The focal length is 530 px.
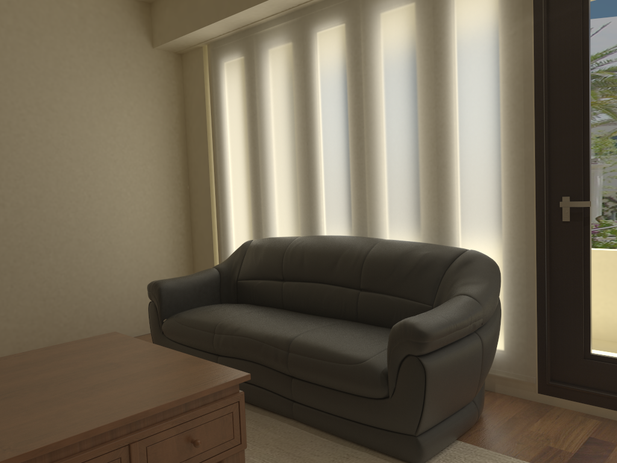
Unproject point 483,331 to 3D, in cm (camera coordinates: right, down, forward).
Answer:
(88, 51, 270)

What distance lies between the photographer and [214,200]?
499 cm

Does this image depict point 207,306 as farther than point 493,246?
Yes

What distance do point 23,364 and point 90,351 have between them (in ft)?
0.97

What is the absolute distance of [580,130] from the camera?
276 cm

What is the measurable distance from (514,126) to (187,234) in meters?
3.28

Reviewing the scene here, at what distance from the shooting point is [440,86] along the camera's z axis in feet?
10.6

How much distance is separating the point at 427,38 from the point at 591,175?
1265mm

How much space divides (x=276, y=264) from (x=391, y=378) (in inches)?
61.2

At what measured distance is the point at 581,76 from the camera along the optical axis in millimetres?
2731

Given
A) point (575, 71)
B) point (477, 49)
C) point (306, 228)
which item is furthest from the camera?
point (306, 228)

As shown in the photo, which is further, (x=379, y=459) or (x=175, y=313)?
(x=175, y=313)

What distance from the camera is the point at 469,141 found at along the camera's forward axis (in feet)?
10.3

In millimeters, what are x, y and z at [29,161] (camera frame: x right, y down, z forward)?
(-2162, -545, 4145)

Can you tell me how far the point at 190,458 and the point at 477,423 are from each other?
1.51 m

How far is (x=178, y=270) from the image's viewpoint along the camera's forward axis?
512 cm

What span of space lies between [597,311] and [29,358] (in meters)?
2.87

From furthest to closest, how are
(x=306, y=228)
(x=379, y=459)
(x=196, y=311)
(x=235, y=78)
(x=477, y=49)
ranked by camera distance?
(x=235, y=78)
(x=306, y=228)
(x=196, y=311)
(x=477, y=49)
(x=379, y=459)

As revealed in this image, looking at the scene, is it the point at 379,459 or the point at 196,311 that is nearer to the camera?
the point at 379,459

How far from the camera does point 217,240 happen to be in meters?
5.02

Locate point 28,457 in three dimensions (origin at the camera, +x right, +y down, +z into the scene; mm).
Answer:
(-837, 673, 1594)

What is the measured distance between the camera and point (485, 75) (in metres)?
3.03

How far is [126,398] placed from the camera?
6.55 ft
